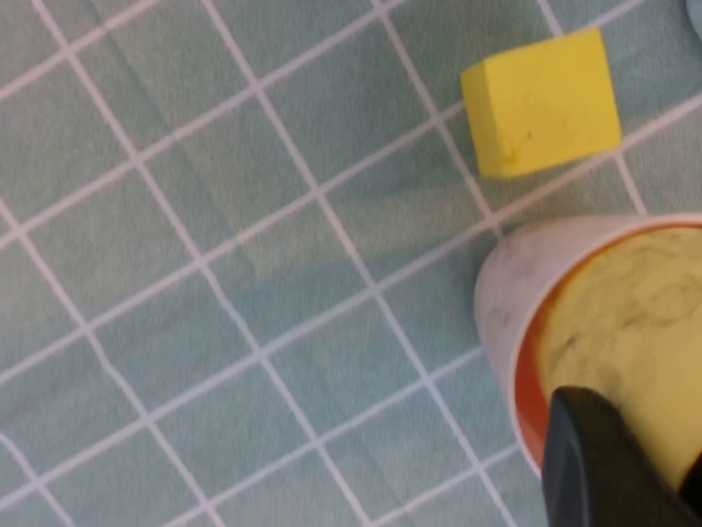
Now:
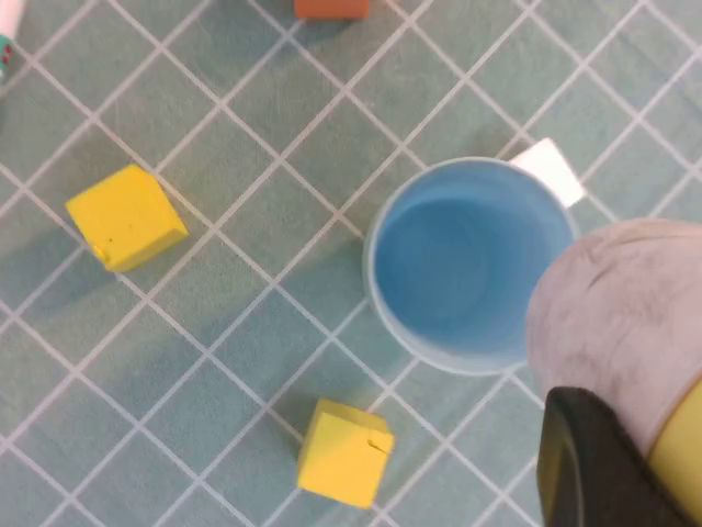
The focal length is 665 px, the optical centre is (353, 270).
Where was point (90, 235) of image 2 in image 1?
[504, 121]
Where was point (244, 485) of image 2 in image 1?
[533, 489]
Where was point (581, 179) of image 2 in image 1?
out of view
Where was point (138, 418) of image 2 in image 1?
[433, 370]
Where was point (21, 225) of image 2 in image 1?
[361, 67]
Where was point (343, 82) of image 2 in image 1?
out of view
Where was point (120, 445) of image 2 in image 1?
[400, 395]
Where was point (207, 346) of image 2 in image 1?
hidden
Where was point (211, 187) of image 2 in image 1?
[629, 89]
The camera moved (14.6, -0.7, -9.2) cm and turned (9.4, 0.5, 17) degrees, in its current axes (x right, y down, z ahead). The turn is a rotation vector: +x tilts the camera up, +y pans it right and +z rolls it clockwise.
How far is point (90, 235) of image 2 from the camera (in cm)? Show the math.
In image 1: (504, 121)
Lens distortion: small
Corrected for the turn = (504, 121) rotated by (-9.4, -0.5, -17) degrees = (461, 196)
Shift in x = 461 - 90 = 371 px
Pixels from centre = 461 - 353 = 108 px
Depth = (focal length × move right - pixels from centre × move ahead) / shift = (665 × 14.6 - 108 × (-9.2)) / 371 = (9709 - (-993.6)) / 371 = 10702.6 / 371 = 28.8 cm
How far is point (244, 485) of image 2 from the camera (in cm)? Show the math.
In image 1: (533, 489)
Lens distortion: small
Corrected for the turn = (533, 489) rotated by (-9.4, -0.5, -17) degrees = (614, 548)
Shift in x = 614 - 244 = 370 px
Pixels from centre = 614 - 353 = 261 px
Depth = (focal length × move right - pixels from centre × move ahead) / shift = (665 × 14.6 - 261 × (-9.2)) / 370 = (9709 - (-2401.2)) / 370 = 12110.2 / 370 = 32.7 cm
